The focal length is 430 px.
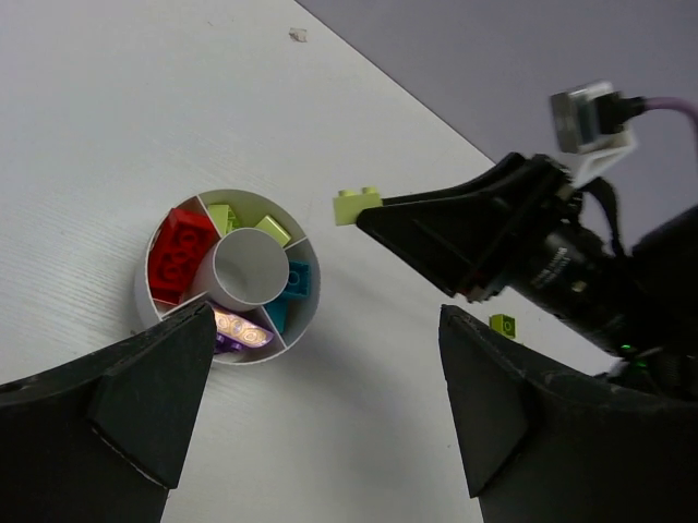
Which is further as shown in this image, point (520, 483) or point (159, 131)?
point (159, 131)

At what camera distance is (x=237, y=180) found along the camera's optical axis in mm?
477

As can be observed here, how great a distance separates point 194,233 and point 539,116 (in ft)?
1.855

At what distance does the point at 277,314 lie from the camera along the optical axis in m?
0.396

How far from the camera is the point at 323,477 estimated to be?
0.447 metres

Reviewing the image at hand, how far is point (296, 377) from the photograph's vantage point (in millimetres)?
458

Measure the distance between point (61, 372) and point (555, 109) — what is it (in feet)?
0.984

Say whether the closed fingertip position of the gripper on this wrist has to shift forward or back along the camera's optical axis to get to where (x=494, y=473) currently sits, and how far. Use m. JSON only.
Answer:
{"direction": "back", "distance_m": 0.056}

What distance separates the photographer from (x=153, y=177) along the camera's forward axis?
16.81 inches

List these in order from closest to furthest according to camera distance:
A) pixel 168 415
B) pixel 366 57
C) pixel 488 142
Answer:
pixel 168 415 < pixel 366 57 < pixel 488 142

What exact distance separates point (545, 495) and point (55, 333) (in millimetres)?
391

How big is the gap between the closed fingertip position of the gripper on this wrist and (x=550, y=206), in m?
0.172

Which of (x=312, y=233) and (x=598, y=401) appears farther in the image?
(x=312, y=233)

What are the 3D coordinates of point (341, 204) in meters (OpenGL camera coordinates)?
(0.001, 0.041, -0.288)

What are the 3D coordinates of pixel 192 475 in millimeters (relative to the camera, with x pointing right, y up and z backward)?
(-133, -189, -381)

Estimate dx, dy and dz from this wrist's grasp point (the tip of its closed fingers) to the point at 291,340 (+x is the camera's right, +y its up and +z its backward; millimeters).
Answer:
(-37, -48, -219)

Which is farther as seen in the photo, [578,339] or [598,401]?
[578,339]

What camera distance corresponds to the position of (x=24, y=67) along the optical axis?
387 mm

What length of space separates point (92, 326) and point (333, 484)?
0.287m

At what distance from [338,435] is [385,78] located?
0.512 m

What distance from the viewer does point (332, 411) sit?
0.471 m

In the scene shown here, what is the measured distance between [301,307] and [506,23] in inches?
17.90

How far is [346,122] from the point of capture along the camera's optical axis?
1.928 ft

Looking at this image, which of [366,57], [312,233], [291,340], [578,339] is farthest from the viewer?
[578,339]

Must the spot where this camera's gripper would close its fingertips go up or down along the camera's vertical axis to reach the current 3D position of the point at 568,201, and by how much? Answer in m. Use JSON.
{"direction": "up", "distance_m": 0.055}

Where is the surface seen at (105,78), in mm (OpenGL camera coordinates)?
(-236, 187, -424)

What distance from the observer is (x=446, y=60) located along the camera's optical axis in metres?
0.614
